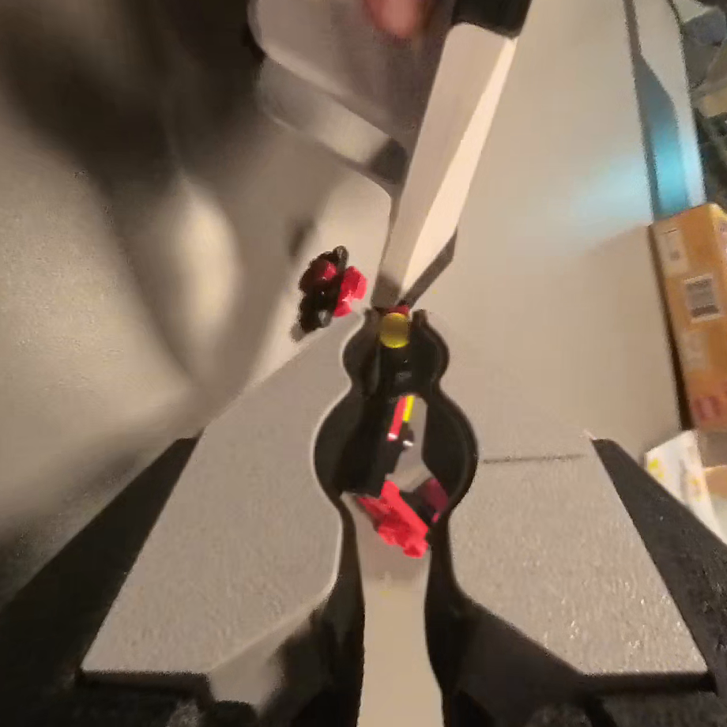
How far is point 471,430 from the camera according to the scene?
9.7 centimetres

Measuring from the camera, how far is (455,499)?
0.324ft

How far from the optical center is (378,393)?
156mm

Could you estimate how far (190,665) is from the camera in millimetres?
66

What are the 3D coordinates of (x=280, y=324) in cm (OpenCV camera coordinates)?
(-2.3, -1.1, 18.5)

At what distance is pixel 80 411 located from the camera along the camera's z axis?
0.456 feet

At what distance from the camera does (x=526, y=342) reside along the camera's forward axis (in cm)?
29.3

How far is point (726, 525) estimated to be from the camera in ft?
1.557

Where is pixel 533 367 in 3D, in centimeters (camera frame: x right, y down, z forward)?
(8.1, 0.3, 29.2)

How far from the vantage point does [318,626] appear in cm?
7.0

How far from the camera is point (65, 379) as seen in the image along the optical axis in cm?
13.8
